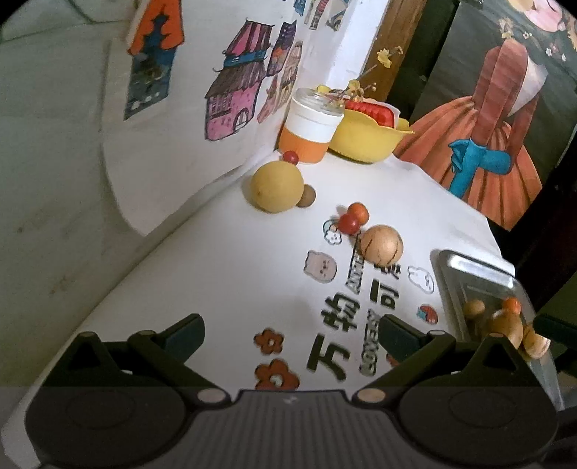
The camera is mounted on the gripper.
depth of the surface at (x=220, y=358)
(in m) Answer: 0.17 m
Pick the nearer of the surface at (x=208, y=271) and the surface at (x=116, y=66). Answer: the surface at (x=116, y=66)
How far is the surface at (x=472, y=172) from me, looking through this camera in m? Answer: 0.78 m
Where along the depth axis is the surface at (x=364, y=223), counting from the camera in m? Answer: 0.32 m
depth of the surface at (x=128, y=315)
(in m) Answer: 0.16 m
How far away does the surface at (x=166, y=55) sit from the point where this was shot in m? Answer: 0.13 m
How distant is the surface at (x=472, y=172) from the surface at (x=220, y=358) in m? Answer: 0.97 m
